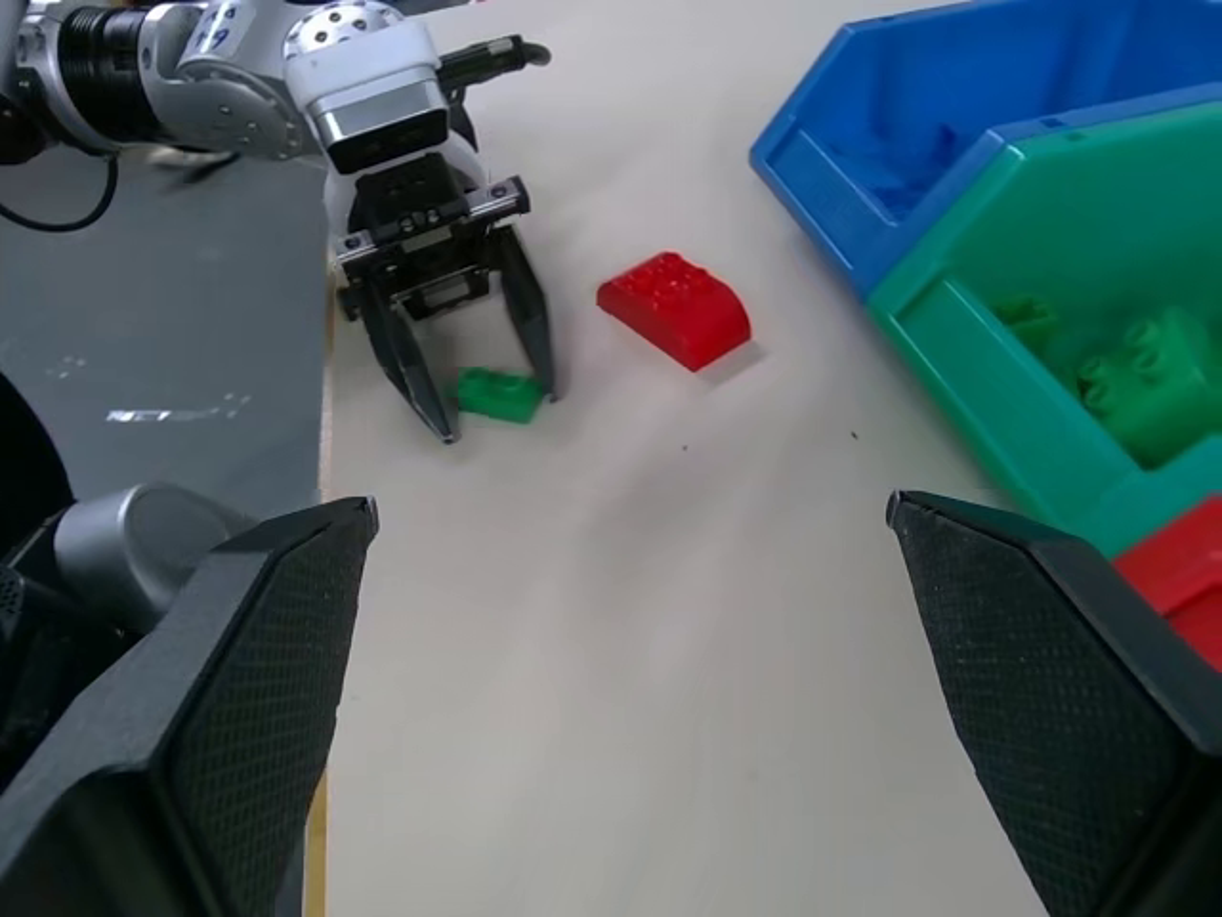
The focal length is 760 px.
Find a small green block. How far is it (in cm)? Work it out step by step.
Position in the image: (506, 396)
Opposite edges: (457, 386), (540, 403)
Span in pixels = √((540 - 457)² + (403 - 386)²) = 85 px
Physical span ≈ 3.3 cm
Distance = focal length × physical span / span in pixels = 760 × 3.3 / 85 = 29.5 cm
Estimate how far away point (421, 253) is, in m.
0.29
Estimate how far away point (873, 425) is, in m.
0.27
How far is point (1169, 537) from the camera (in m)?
0.17
